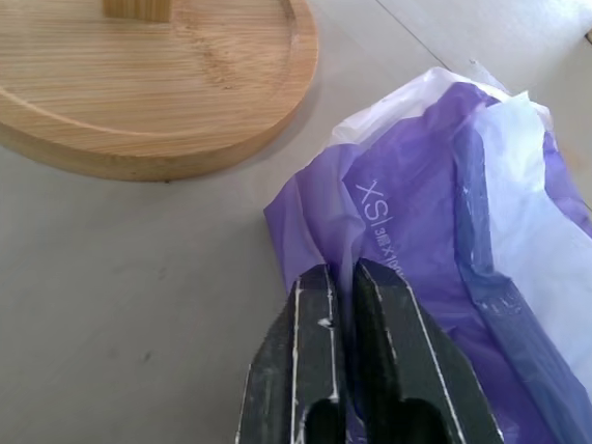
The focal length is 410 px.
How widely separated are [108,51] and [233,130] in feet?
0.153

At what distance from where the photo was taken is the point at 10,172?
0.111 metres

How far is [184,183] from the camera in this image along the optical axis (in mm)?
127

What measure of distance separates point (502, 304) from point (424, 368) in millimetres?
61

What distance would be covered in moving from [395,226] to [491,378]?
0.152ft

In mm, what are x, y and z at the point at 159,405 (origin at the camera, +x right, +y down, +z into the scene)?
(-33, 44, 96)

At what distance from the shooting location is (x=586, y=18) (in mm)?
293

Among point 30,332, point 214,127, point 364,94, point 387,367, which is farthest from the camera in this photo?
point 364,94

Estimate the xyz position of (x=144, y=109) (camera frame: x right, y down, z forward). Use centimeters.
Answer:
(-4.6, -3.4, 12.5)

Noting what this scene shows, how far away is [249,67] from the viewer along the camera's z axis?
0.148 meters

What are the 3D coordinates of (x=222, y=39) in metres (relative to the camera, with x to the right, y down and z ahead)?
(-0.027, -0.066, 0.150)

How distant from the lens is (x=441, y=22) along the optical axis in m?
0.225

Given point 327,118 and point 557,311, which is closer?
point 557,311

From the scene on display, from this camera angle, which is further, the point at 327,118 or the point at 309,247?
the point at 327,118

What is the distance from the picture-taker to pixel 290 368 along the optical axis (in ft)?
0.199

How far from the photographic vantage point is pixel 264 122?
137mm

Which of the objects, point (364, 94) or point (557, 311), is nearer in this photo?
point (557, 311)

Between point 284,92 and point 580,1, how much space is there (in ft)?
0.937

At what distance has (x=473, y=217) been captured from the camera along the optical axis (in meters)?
0.113

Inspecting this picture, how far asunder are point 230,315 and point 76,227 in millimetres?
48

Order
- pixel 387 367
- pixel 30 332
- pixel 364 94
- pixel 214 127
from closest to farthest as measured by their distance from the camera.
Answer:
pixel 387 367
pixel 30 332
pixel 214 127
pixel 364 94

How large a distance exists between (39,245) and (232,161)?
0.197 ft

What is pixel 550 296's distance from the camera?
11.1 centimetres
